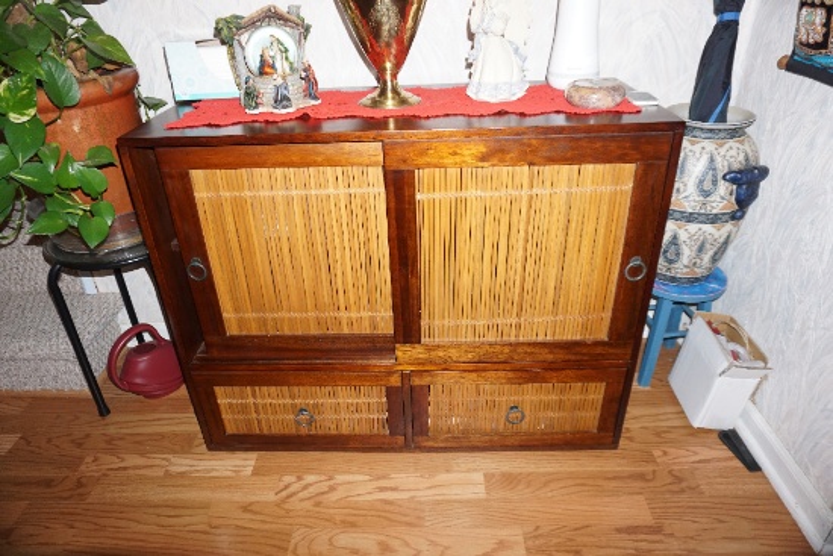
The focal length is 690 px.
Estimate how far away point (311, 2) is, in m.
1.456
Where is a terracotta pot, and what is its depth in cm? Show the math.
Pixel: (97, 124)
Endpoints: (93, 81), (117, 212)
Size in pixels = sqrt((117 - 93)^2 + (212 - 81)^2) = 133 px
True size: about 25.3 cm
Depth = focal length * true size / size in pixels = 690 * 25.3 / 133 = 131.3 cm
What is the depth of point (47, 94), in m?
1.229
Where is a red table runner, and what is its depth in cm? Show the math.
Pixel: (424, 108)
Endpoints: (165, 126), (638, 108)
Size in pixels = sqrt((638 - 165)^2 + (126 - 108)^2) = 473 px
True size: about 87.7 cm
Depth = focal length * true size / size in pixels = 690 * 87.7 / 473 = 127.9 cm
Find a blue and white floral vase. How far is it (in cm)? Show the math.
Pixel: (709, 194)
Endpoints: (682, 284), (733, 106)
Size in pixels = sqrt((733 - 682)^2 + (284 - 106)^2) = 185 px
True size: about 37.5 cm
Depth = focal length * true size / size in pixels = 690 * 37.5 / 185 = 139.9 cm
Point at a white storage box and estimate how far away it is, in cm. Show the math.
Pixel: (715, 371)
Endpoints: (711, 427), (720, 314)
Size in pixels = sqrt((720 - 711)^2 + (427 - 314)^2) = 113 px
True size: about 24.9 cm
Depth = focal length * true size / size in pixels = 690 * 24.9 / 113 = 152.0 cm
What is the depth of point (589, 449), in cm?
150.8
